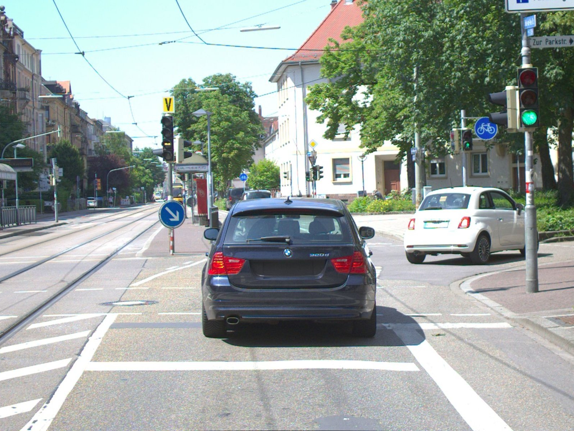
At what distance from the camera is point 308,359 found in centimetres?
1093

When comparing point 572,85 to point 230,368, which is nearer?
point 230,368

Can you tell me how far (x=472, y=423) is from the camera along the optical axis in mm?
8148

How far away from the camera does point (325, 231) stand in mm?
12019

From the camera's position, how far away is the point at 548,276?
19874 mm

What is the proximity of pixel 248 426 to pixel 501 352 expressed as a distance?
4222 millimetres

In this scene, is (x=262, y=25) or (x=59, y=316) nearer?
(x=59, y=316)

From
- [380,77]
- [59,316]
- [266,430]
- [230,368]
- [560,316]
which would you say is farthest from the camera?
[380,77]

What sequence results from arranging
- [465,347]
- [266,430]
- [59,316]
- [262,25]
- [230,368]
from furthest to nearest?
1. [262,25]
2. [59,316]
3. [465,347]
4. [230,368]
5. [266,430]

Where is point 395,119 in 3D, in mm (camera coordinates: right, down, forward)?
(5739, -5055, 64965)

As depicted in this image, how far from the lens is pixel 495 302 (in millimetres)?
16067

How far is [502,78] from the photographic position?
35.1 metres

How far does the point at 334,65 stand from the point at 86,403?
224 ft

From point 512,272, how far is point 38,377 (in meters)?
13.2

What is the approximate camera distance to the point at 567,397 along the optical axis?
9.04 metres

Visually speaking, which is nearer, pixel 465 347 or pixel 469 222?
pixel 465 347

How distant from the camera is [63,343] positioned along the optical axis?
12.0m

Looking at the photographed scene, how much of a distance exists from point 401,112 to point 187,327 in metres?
51.8

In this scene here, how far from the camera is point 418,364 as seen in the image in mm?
10768

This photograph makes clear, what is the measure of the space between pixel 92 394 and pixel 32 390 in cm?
50

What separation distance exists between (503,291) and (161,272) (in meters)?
7.46

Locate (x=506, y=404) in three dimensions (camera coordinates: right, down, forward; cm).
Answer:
(158, 136, 888)

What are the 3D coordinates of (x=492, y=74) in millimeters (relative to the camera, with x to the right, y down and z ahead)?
(6024, -4100, 36098)
